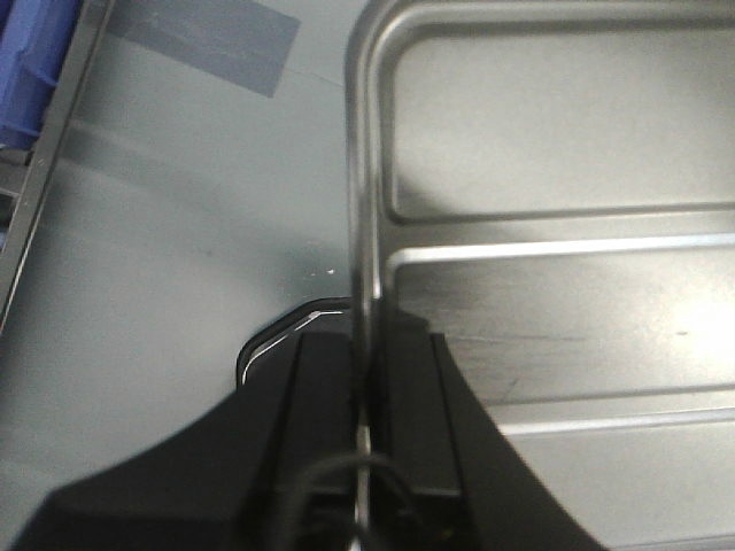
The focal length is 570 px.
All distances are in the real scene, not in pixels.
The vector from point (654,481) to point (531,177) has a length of 0.083 metres.
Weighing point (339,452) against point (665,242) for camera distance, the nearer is point (339,452).
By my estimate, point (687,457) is 0.141 metres from the camera.
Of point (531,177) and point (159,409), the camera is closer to point (531,177).
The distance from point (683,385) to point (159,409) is 0.887 metres.
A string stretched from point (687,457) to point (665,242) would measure 0.055 metres.
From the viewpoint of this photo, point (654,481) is 0.141 metres away.
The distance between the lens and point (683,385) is 0.139 metres.
